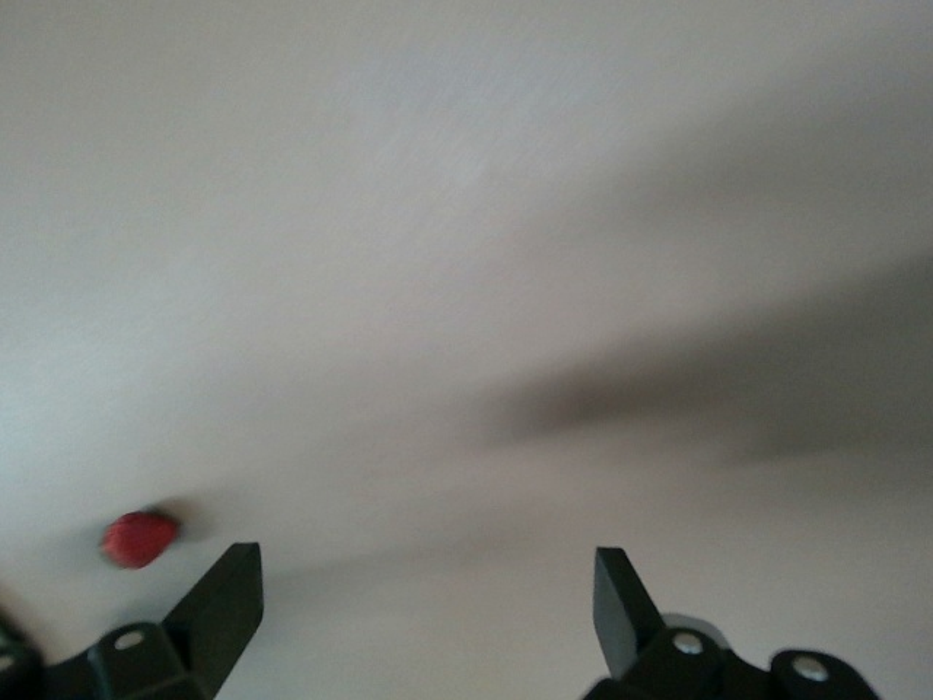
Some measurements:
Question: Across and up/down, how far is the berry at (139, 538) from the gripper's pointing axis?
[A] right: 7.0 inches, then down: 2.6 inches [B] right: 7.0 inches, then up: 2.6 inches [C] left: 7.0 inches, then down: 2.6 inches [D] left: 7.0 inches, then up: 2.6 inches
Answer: C

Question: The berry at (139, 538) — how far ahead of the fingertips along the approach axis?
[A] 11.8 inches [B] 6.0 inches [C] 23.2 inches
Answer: B

